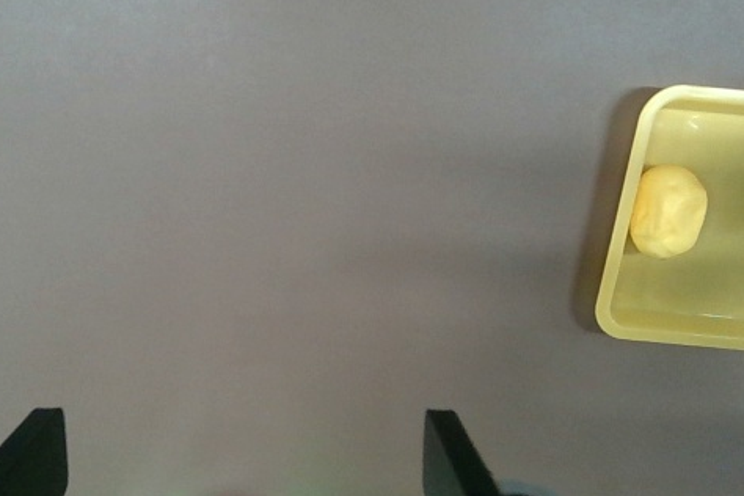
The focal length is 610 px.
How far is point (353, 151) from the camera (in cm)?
62.7
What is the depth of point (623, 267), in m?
0.64
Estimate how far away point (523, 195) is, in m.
0.63
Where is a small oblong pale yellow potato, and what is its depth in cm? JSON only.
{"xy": [672, 198], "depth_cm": 58.4}
